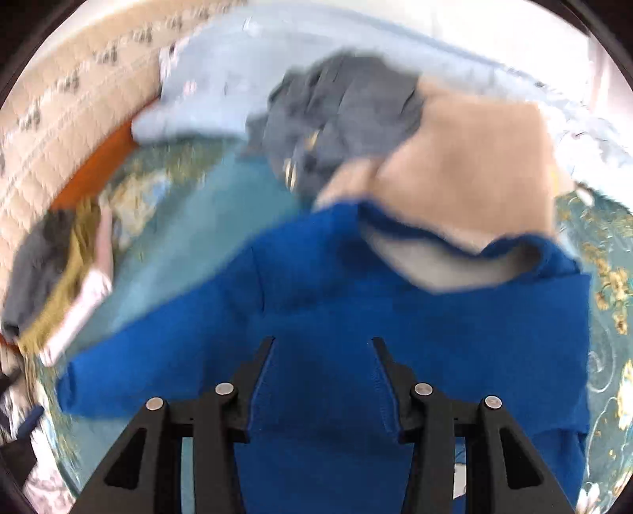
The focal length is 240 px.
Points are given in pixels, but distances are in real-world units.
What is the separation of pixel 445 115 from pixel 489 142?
0.06 metres

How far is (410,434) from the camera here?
61 mm

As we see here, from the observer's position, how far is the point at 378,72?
22.7cm

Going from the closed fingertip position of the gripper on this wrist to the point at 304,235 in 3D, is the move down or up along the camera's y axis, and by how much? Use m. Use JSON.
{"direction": "up", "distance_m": 0.068}

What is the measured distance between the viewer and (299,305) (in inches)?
7.40

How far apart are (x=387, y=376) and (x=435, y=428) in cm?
3.1

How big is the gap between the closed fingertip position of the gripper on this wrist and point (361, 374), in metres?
0.05

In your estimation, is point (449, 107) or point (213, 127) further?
point (213, 127)

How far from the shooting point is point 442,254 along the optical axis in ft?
0.59

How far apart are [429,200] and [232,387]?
0.713ft

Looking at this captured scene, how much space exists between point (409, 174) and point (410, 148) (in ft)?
0.12

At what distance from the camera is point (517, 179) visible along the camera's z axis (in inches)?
7.25

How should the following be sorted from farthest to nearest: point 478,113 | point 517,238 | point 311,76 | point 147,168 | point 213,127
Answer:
point 147,168
point 213,127
point 311,76
point 478,113
point 517,238

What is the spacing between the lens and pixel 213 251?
0.880 feet

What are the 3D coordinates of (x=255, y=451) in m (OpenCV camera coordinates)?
(-0.050, 0.135, 0.148)

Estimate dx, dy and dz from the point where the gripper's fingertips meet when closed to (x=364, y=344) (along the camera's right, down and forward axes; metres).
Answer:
(0.030, 0.010, 0.034)

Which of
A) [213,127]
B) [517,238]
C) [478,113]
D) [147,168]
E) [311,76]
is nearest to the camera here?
[517,238]

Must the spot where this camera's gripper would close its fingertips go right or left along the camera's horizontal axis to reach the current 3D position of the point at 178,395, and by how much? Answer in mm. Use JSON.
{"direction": "left", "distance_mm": 139}

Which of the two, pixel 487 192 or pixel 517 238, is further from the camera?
pixel 487 192

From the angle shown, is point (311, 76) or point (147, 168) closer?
point (311, 76)

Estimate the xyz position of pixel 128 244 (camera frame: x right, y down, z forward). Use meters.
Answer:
(-0.337, -0.060, 0.327)

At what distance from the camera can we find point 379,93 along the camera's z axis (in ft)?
0.74

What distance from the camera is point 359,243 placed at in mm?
165

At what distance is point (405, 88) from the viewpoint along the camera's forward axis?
8.56 inches

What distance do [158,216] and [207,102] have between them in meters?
0.30

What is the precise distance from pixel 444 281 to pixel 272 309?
14.4cm

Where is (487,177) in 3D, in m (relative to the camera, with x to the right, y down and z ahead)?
(0.177, -0.106, 0.196)
